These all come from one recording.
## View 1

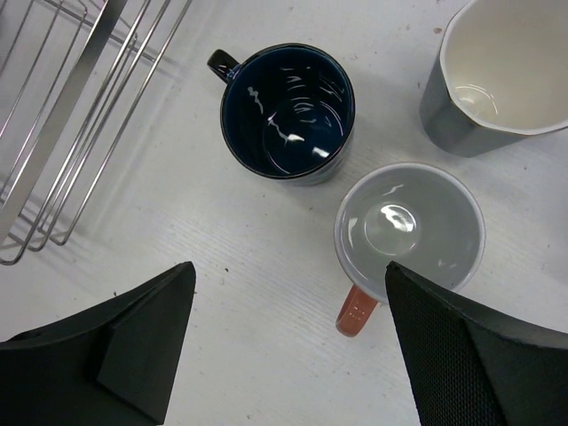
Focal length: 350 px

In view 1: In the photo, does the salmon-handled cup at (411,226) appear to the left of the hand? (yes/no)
no
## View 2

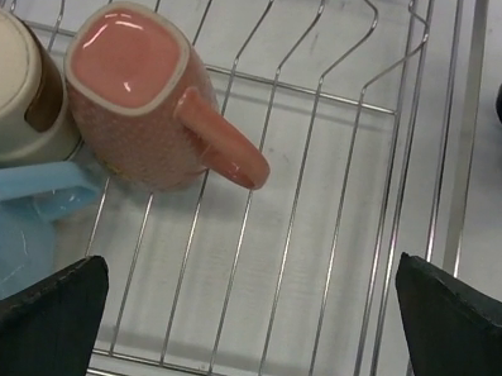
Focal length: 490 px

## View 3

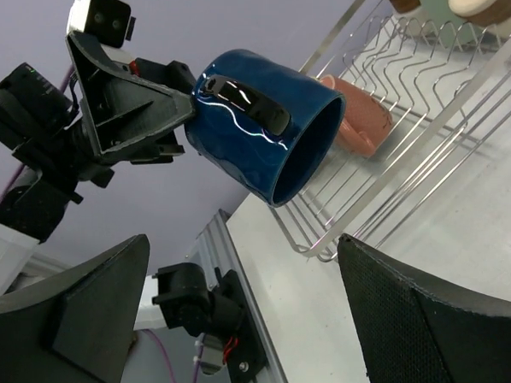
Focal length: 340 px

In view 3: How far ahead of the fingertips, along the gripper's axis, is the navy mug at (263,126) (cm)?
around 7.4 centimetres
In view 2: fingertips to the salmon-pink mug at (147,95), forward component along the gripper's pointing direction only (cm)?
around 9.9 centimetres
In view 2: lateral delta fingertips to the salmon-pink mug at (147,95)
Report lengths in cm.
left 4.6 centimetres
